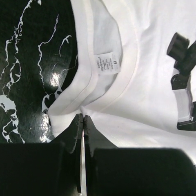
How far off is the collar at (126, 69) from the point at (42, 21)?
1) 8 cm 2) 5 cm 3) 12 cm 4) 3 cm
3)
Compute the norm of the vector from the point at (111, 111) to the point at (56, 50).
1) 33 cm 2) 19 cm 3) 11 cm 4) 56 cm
3)
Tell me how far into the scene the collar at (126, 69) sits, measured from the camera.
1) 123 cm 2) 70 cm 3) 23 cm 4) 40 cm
3)
